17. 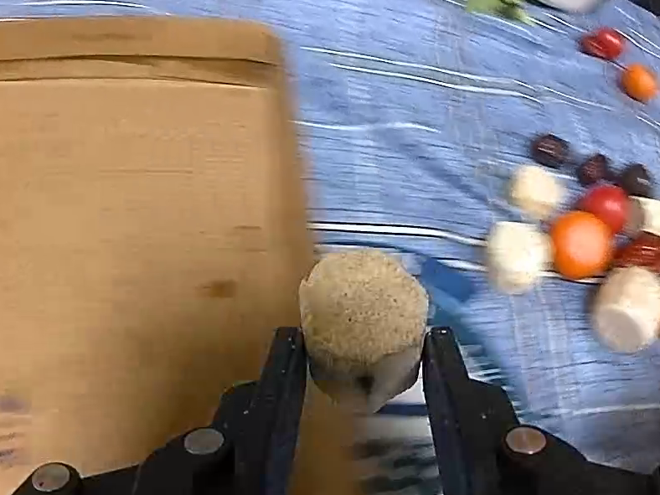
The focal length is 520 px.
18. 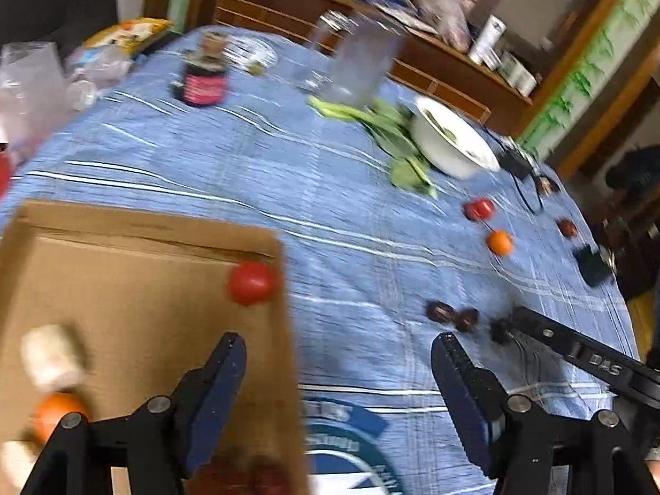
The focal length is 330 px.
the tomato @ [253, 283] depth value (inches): 8.2
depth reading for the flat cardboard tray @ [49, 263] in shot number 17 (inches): 7.2
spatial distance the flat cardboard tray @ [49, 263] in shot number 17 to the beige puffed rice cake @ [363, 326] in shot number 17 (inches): 5.8
